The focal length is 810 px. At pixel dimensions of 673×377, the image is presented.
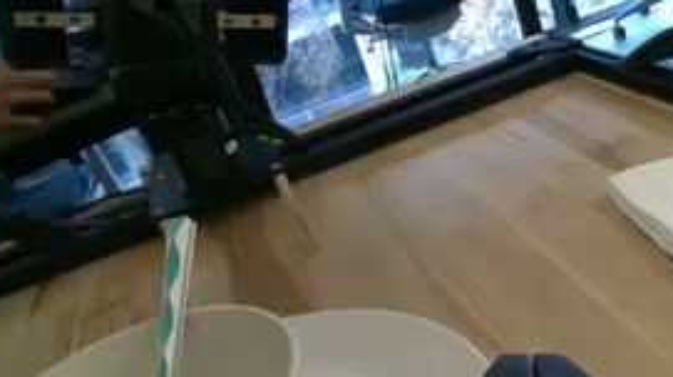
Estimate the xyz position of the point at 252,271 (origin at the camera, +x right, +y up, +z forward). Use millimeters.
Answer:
(-60, -63, 617)

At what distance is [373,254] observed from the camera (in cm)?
57.6

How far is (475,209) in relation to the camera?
1.913 ft

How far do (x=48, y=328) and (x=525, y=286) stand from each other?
385 millimetres

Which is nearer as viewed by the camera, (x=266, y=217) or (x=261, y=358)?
(x=261, y=358)

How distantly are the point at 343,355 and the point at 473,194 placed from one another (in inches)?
8.14

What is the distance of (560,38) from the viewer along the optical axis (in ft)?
2.755

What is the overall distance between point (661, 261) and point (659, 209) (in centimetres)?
4.5

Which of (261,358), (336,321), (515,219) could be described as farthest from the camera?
(515,219)

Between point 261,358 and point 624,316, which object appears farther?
point 624,316

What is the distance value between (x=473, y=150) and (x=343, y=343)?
29.3 centimetres

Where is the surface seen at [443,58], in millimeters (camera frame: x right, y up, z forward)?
(487, 576, 3636)

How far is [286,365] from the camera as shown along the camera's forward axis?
33.1 centimetres

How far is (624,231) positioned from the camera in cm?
48.0

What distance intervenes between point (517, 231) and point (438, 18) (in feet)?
10.408

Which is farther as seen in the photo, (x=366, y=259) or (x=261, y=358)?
(x=366, y=259)

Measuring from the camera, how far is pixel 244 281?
60.6 cm

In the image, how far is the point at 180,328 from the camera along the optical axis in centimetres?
38.6

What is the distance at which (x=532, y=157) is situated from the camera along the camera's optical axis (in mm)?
635

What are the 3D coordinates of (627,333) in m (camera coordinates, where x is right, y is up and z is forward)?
(0.147, -0.073, 0.390)

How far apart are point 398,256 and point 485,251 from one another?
2.63 inches

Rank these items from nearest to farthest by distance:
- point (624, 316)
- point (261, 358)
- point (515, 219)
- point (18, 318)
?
point (261, 358)
point (624, 316)
point (515, 219)
point (18, 318)

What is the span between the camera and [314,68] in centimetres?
360.8
